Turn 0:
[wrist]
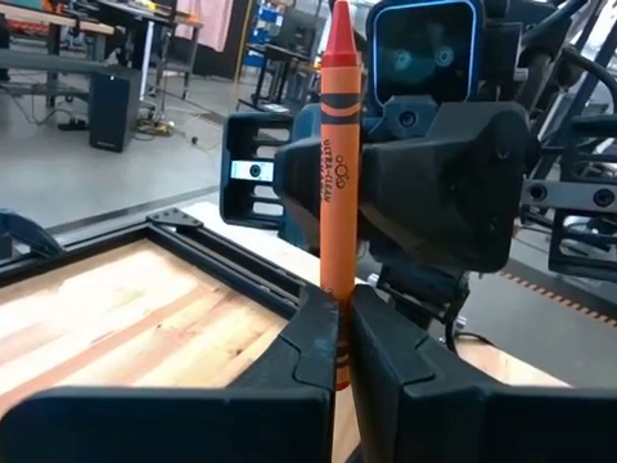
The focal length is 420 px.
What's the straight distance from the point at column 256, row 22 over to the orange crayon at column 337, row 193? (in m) About 6.07 meters
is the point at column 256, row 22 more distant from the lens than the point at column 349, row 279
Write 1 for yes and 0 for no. 1
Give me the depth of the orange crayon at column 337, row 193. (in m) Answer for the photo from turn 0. About 0.09 meters
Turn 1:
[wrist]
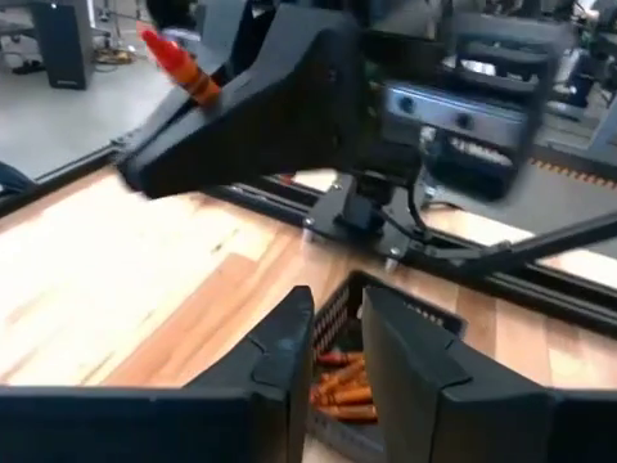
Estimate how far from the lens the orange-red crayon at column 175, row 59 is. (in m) About 0.12 meters
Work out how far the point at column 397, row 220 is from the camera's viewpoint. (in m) About 0.52 meters
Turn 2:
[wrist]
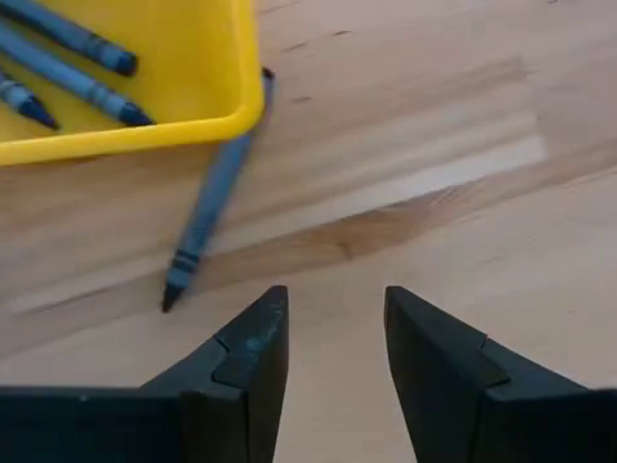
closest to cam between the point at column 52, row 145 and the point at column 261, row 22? The point at column 52, row 145
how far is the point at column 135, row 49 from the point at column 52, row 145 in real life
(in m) About 0.07 meters
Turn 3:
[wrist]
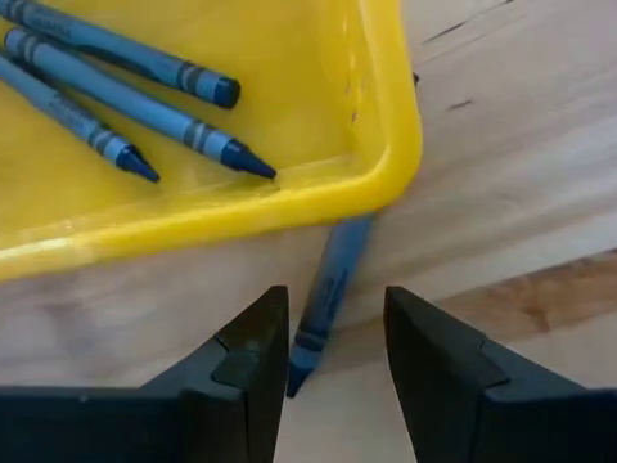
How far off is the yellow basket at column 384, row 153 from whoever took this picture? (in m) About 0.05 meters
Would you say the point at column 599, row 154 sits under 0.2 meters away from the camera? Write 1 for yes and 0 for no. 1
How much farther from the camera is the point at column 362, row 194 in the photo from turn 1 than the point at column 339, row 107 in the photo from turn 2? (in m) 0.35 meters
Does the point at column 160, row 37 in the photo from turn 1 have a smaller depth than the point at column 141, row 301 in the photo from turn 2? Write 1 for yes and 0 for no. 1
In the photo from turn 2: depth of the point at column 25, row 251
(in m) About 0.14 meters
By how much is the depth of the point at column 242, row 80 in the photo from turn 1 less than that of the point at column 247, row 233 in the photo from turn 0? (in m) 0.54 meters
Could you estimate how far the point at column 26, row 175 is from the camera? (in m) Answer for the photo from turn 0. About 2.51 meters
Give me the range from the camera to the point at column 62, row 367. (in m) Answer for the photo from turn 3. About 0.14 meters
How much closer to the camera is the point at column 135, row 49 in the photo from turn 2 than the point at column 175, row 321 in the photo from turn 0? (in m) 0.31 meters
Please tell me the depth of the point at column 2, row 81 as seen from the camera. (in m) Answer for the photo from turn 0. About 3.41 meters
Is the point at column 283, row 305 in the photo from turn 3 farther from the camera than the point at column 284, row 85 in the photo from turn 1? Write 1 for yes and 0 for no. 0
